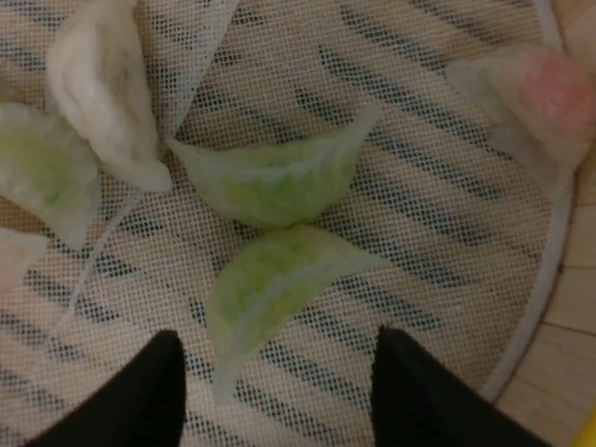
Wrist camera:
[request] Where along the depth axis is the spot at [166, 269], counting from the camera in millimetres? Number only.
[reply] 156
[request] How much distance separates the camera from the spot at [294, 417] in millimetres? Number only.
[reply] 151
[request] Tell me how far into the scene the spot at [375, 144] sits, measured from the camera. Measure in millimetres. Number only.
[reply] 164
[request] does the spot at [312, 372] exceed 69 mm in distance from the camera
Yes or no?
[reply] yes
